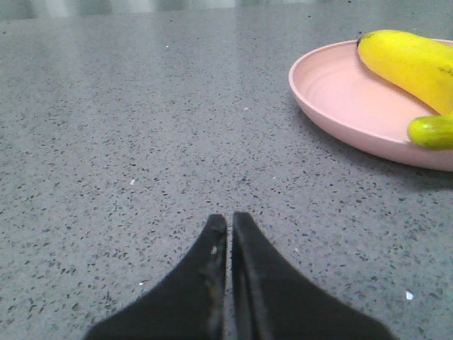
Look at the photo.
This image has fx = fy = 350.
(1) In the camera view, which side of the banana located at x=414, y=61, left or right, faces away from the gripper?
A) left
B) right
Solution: B
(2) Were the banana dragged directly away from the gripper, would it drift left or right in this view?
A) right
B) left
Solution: A
